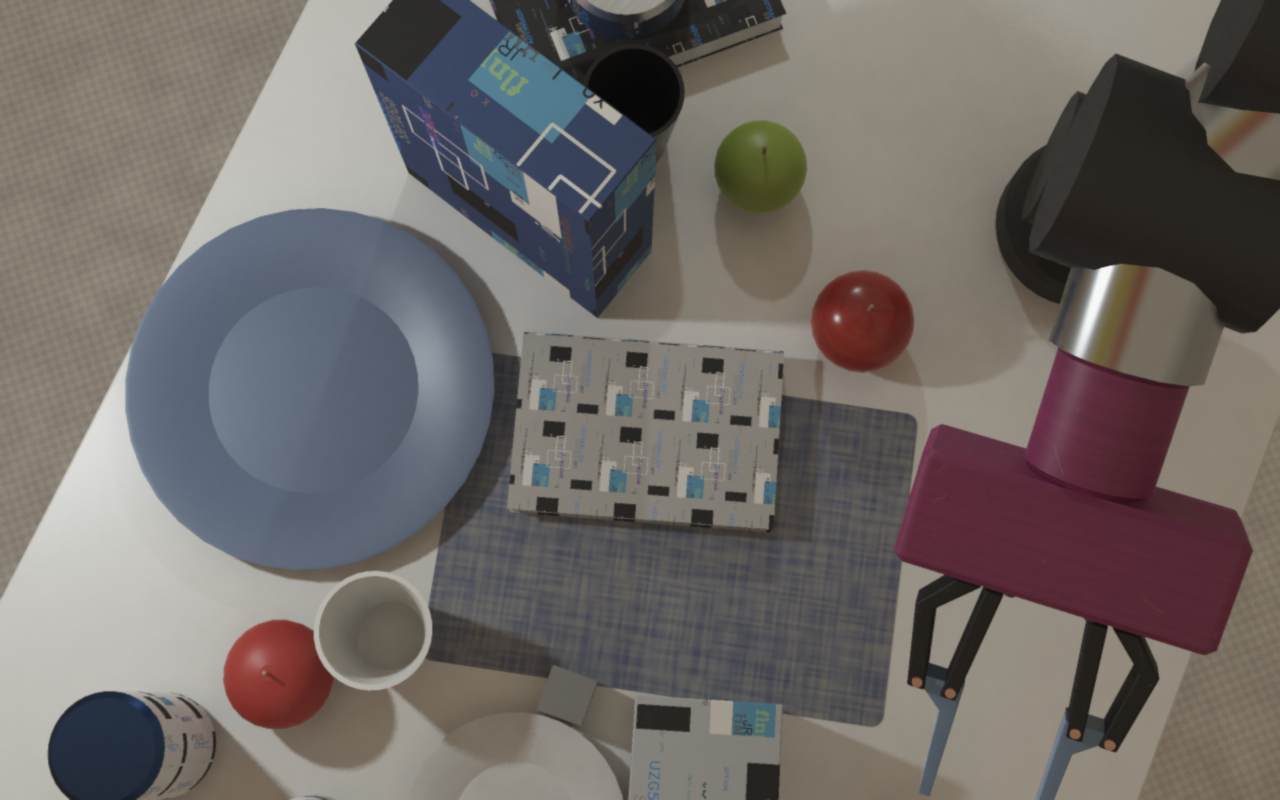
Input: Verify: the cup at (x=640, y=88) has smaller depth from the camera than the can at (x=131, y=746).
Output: No.
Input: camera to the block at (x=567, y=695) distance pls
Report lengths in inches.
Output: 39.0 inches.
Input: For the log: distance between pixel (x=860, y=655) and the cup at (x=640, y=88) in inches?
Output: 15.8 inches.
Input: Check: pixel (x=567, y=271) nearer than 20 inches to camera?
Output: No.
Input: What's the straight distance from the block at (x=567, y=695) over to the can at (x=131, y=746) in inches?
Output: 10.2 inches.
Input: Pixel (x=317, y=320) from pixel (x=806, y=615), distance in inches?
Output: 14.9 inches.
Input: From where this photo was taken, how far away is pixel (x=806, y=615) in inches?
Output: 40.5 inches.
